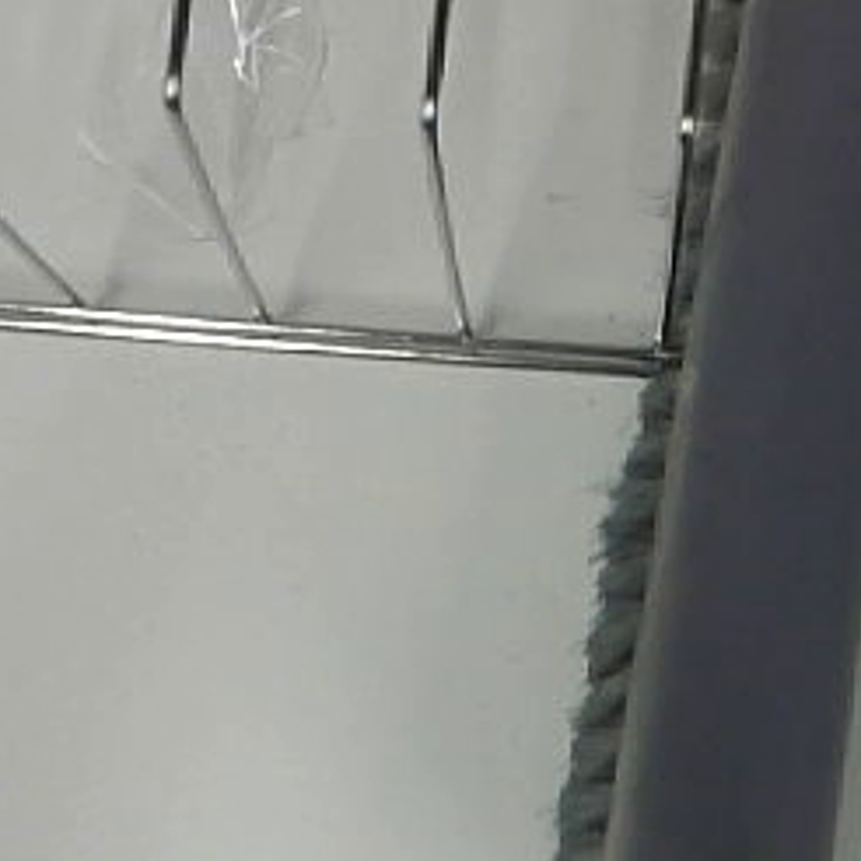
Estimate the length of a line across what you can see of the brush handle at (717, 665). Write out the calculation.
Actual span: about 3.2 cm
Edge pixels: (640, 655), (851, 683)
Apparent span = sqrt((851 - 640)^2 + (683 - 655)^2) = 213 px
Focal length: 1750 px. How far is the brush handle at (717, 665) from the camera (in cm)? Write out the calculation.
Distance from the camera = focal length * actual span / apparent span = 1750 * 3.2 / 213 = 26.3 cm
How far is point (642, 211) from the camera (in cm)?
35.3
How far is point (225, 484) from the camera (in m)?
0.346
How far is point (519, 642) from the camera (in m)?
0.345
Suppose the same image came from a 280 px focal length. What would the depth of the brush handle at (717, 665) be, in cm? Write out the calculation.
Distance from the camera = focal length * actual span / apparent span = 280 * 3.2 / 213 = 4.2 cm
